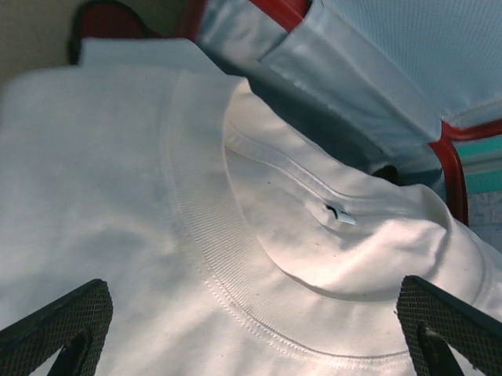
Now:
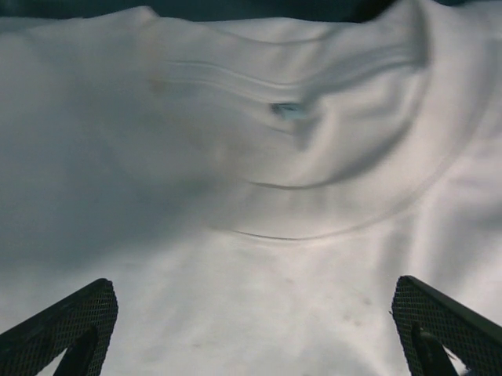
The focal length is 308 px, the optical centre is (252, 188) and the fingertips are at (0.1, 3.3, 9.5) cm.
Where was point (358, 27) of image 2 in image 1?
[391, 184]
